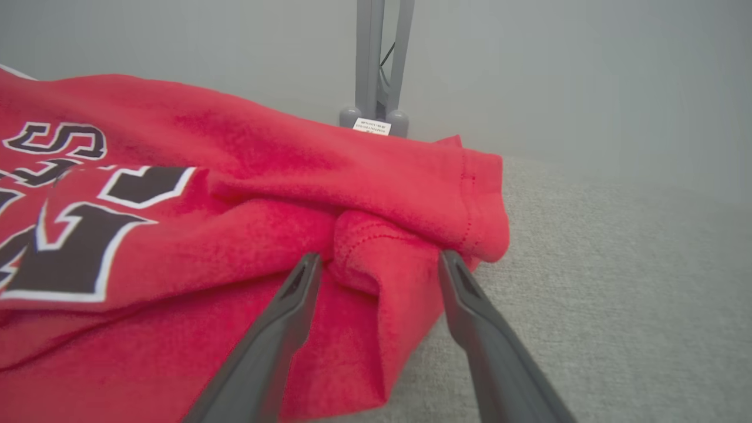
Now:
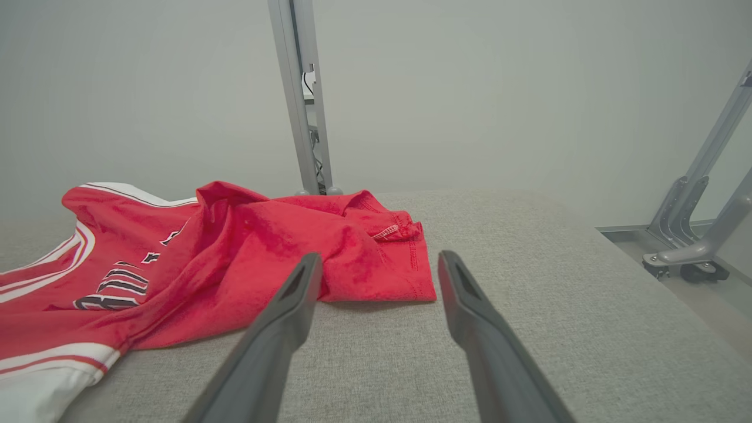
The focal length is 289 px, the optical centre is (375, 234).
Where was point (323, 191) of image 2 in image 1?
[381, 114]
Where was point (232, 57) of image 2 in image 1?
out of view
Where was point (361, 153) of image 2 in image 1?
[459, 63]
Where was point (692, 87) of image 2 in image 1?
out of view
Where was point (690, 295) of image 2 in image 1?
out of view
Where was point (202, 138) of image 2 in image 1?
out of view
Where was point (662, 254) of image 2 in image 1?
out of view
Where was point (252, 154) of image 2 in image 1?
[292, 32]
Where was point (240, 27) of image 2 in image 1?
out of view
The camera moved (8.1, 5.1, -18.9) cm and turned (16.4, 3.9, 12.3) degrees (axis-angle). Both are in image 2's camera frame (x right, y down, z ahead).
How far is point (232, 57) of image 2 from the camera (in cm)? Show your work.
In image 1: out of view, so can't triangulate
Depth ≈ 52.4 cm
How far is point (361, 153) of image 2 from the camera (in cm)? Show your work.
In image 1: (459, 63)
Lens distortion: small
Without the rotation = (459, 63) rotated by (-16.4, -3.9, -12.3) degrees = (405, 152)
Disparity in x = 405 − 361 = 44 px
Pixels from centre = 405 − 375 = 30 px
Depth = (focal length × move right − pixels from centre × move ahead) / disparity = (289 × 8.1 − 30 × (-18.9)) / 44 = (2340.9 − (-567)) / 44 = 2907.9 / 44 = 66.1 cm
